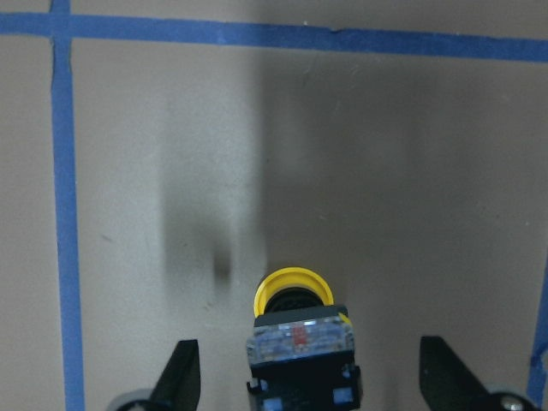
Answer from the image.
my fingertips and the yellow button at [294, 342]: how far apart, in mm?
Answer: Around 31 millimeters, I'd say.
